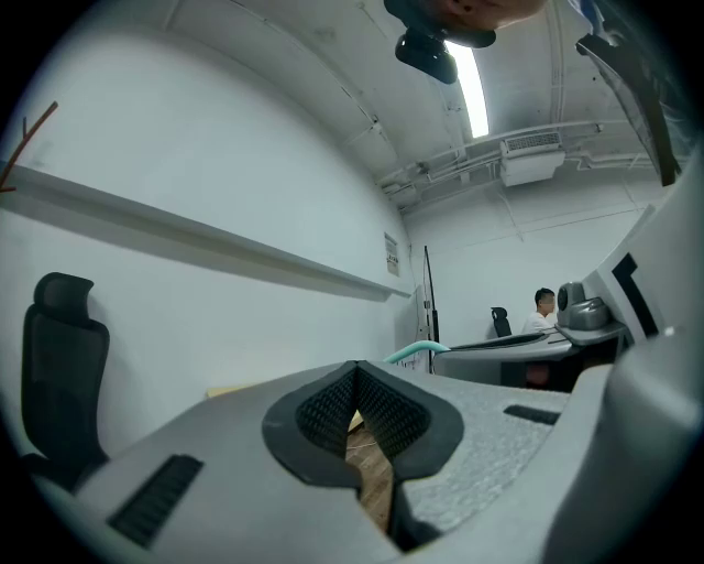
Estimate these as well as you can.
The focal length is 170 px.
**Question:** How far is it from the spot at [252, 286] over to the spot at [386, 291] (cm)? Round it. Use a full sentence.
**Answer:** Going straight from the spot at [252, 286] to the spot at [386, 291] covers 164cm.

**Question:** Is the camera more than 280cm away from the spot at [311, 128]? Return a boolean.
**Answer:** False

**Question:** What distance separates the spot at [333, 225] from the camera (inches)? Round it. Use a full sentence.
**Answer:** The range from the camera to the spot at [333, 225] is 51in.

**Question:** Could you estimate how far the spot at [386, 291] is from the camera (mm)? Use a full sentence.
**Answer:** The range from the camera to the spot at [386, 291] is 2148mm.

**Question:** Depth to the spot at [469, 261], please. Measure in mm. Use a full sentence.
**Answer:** The distance between the lens and the spot at [469, 261] is 2220mm.

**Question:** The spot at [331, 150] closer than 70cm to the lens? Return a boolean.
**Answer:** False

